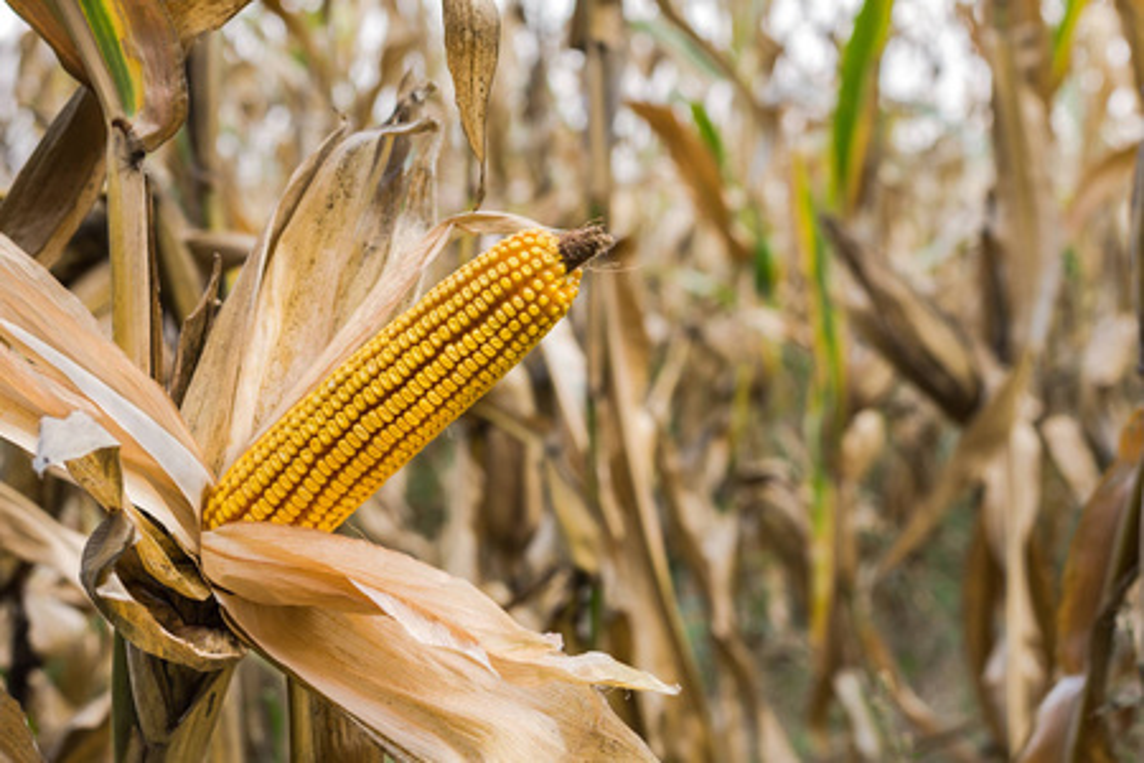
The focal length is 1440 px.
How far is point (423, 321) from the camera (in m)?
0.511
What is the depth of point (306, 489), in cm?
52.5
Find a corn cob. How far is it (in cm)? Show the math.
Position in the image: (408, 385)
Endpoints: (209, 527), (596, 227)
Apparent size = sqrt((596 - 209)**2 + (527 - 227)**2) = 490 px
True size ~ 17.6 cm
Distance from the camera = focal length * true size / apparent size = 1440 * 17.6 / 490 = 51.7 cm
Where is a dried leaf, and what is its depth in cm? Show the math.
Position in the image: (392, 593)
Endpoints: (204, 537), (677, 690)
Apparent size = sqrt((677 - 204)**2 + (690 - 537)**2) = 497 px
True size ~ 17.3 cm
Distance from the camera = focal length * true size / apparent size = 1440 * 17.3 / 497 = 50.1 cm
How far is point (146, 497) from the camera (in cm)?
49.9
